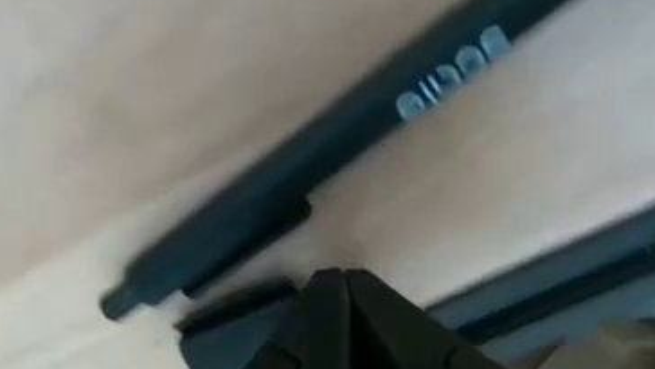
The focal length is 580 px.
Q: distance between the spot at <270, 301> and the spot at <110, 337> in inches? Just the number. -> 1.5
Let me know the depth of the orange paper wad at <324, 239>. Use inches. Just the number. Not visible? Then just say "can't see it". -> can't see it
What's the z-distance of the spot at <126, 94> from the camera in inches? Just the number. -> 4.0
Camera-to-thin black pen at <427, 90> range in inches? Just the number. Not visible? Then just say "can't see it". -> 3.7
